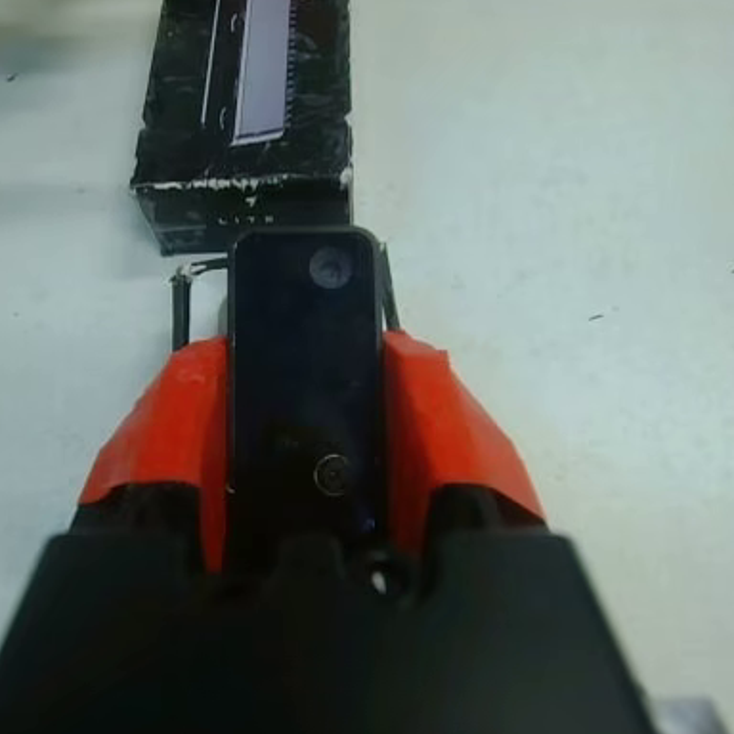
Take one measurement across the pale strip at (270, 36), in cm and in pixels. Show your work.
Physical span ≈ 1.3 cm
Edges: (243, 35), (289, 38)
Span in the image = √((289 − 243)² + (38 − 35)²) = 46 px
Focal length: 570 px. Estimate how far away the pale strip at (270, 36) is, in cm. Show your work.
Depth = focal length × physical span ÷ span in the image = 570 × 1.3 ÷ 46 = 16.1 cm
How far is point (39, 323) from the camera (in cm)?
16.0
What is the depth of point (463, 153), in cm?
16.5
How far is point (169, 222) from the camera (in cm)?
15.2
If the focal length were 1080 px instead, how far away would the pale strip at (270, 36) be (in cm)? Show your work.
Depth = focal length × physical span ÷ span in the image = 1080 × 1.3 ÷ 46 = 30.5 cm
